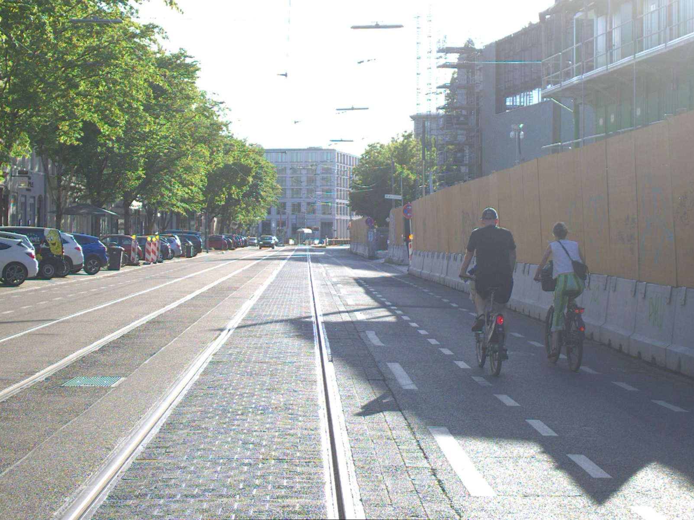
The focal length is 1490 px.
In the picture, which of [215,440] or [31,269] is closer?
[215,440]

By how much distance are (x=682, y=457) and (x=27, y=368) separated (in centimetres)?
821

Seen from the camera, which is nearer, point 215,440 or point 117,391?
point 215,440

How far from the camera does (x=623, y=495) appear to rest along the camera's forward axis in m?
8.90

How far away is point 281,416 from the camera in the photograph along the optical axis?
1225cm

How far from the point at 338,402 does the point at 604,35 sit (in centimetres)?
3223

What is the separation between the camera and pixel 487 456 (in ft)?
33.9

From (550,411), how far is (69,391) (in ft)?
14.8

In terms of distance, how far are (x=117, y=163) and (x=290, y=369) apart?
58.3 metres

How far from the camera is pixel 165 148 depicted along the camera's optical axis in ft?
240

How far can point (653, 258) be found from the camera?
65.2 ft

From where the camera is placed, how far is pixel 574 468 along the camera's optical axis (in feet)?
32.4

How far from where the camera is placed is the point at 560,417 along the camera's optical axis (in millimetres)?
12734

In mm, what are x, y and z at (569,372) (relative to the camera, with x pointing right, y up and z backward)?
(2602, -1307, -17443)

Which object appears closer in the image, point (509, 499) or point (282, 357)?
point (509, 499)

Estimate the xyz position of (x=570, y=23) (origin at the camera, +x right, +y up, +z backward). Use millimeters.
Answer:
(7805, 8199, -51955)

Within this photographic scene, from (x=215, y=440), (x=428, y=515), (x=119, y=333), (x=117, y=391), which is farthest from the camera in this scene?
(x=119, y=333)

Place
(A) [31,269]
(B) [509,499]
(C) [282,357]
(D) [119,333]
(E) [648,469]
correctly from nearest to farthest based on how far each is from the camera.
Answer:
(B) [509,499], (E) [648,469], (C) [282,357], (D) [119,333], (A) [31,269]

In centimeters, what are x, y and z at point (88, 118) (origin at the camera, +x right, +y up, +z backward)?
(-889, 486, -5096)

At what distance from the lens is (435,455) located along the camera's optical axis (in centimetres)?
1037

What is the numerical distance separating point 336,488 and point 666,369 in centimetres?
1038

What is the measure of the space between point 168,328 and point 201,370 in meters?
6.82

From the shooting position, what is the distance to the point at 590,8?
4867 cm
